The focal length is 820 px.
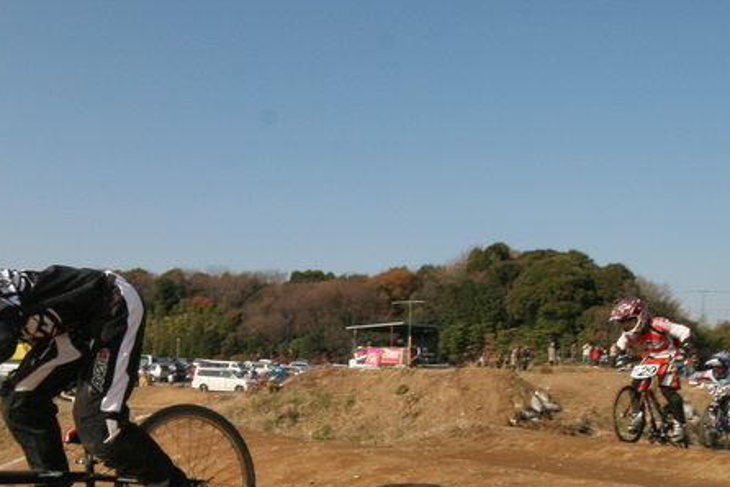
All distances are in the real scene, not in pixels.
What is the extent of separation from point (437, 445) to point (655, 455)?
118 inches

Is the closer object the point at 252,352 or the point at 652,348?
the point at 652,348

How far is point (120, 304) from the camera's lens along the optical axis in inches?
188

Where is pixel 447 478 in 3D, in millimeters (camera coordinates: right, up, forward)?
(649, -1874, 6549)

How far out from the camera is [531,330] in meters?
59.7

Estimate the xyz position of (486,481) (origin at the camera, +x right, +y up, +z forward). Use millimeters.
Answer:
(931, -1851, 6421)

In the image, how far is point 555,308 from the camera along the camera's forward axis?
5904cm

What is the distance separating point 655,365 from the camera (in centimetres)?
1173

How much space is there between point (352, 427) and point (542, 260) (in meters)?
52.6

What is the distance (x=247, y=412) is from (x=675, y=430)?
7.87 m

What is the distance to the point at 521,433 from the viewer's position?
12.1 metres

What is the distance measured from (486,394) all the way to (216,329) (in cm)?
6272

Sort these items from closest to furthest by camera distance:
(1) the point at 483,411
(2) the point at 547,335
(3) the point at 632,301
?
(3) the point at 632,301 → (1) the point at 483,411 → (2) the point at 547,335

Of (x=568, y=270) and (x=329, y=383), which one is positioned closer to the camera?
(x=329, y=383)

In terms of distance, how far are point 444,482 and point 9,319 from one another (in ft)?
12.4

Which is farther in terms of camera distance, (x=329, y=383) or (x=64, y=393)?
(x=329, y=383)

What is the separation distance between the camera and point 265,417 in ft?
52.0

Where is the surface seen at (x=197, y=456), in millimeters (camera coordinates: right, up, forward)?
(-1137, -1462, 5393)

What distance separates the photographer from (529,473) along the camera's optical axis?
705cm

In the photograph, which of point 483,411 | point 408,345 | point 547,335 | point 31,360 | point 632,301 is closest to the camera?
point 31,360

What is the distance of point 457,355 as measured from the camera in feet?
201

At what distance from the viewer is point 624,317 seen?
38.2ft

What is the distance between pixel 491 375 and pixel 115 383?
12857 millimetres
